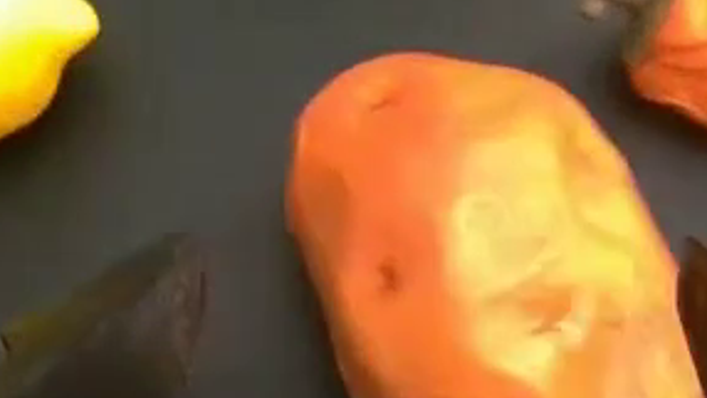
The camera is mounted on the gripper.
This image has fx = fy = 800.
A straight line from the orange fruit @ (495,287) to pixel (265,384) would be 6.8cm long.
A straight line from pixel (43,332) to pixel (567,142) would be 9.0cm long.
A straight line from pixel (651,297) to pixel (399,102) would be 5.2cm long.
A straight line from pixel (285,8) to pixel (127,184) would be 5.9cm long.
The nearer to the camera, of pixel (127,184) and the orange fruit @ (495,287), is the orange fruit @ (495,287).
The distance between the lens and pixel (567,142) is 13.5cm.
